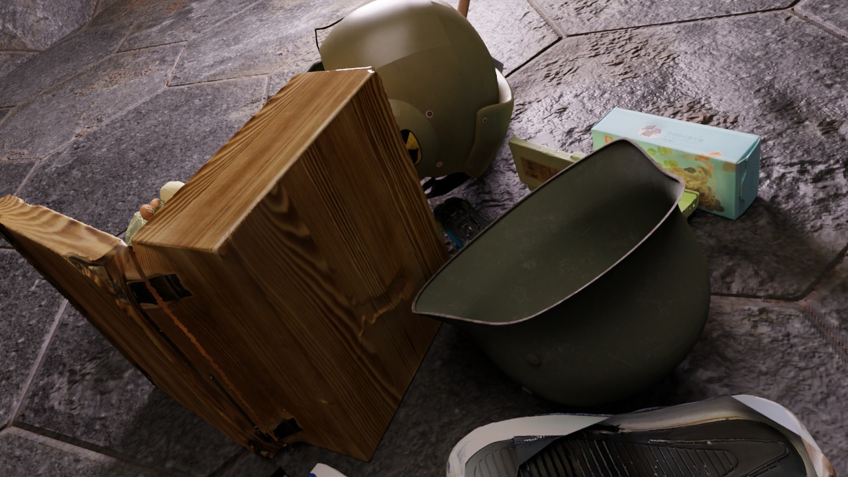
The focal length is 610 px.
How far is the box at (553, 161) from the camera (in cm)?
66.3
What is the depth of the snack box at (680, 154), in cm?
66.7
